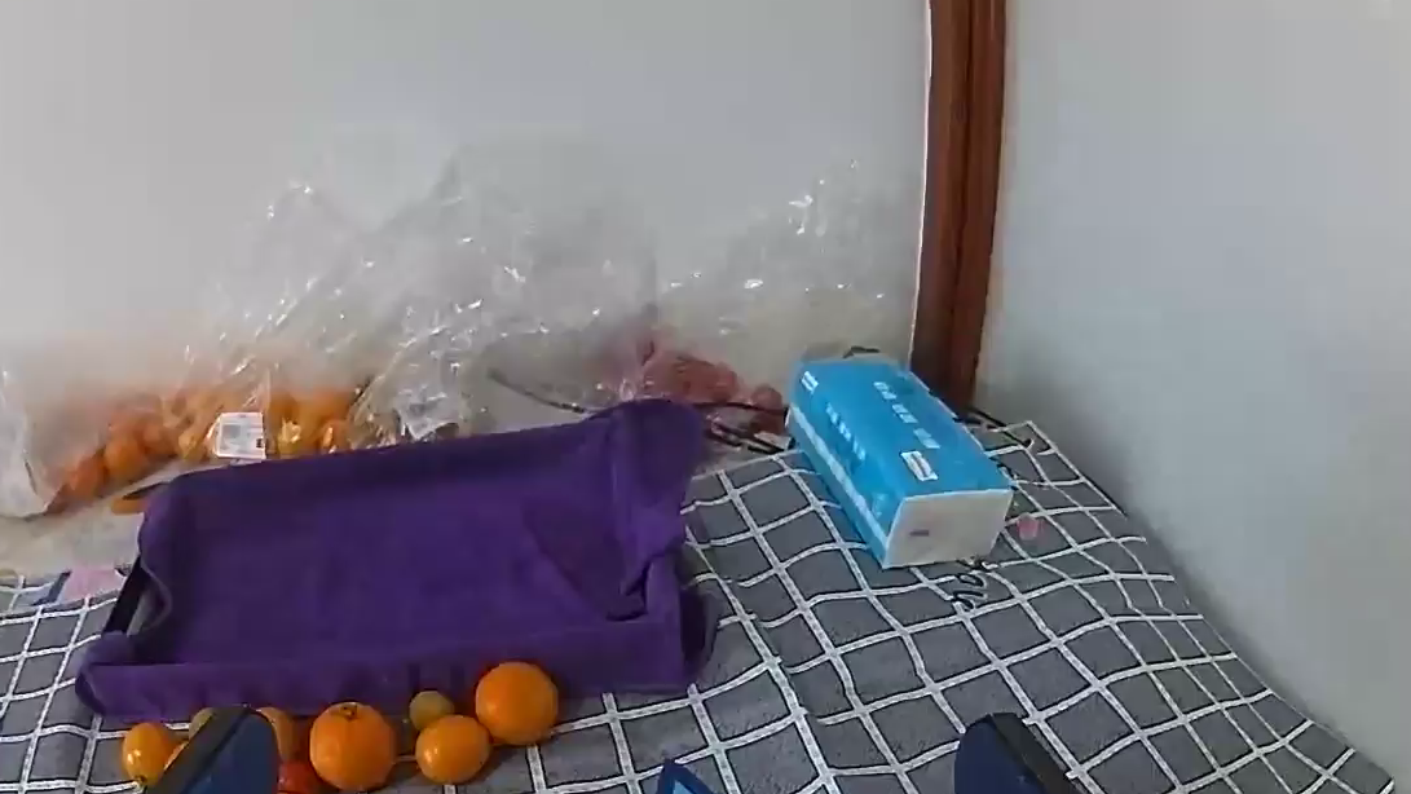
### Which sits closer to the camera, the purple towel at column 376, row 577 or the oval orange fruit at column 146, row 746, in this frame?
The oval orange fruit

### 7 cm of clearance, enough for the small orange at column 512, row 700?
Yep

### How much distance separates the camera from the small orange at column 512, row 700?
Approximately 35.8 cm

